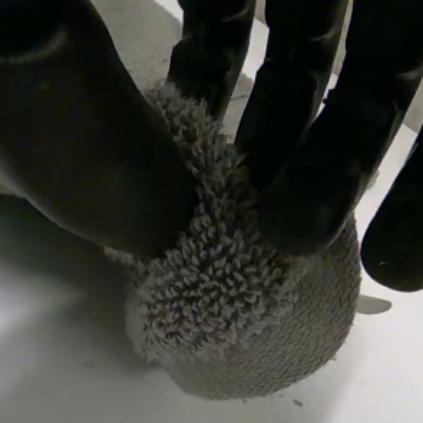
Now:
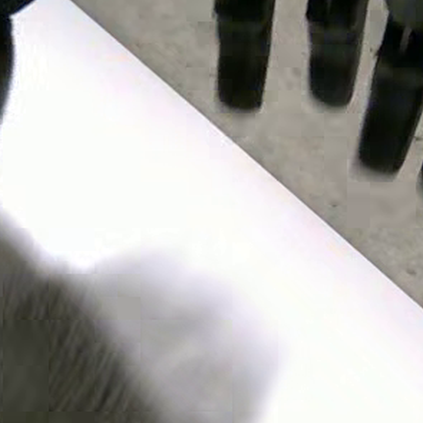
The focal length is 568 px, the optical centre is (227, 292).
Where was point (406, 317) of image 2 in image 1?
out of view
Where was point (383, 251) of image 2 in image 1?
out of view
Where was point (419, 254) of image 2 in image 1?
out of view
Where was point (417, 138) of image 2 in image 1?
out of view
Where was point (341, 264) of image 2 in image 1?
out of view
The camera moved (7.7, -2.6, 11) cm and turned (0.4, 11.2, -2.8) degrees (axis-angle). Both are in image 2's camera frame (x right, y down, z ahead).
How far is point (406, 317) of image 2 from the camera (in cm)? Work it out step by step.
In image 1: out of view, so can't triangulate
Depth ≈ 49.6 cm
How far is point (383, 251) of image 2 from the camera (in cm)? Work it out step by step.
In image 1: out of view, so can't triangulate
Depth ≈ 53.6 cm
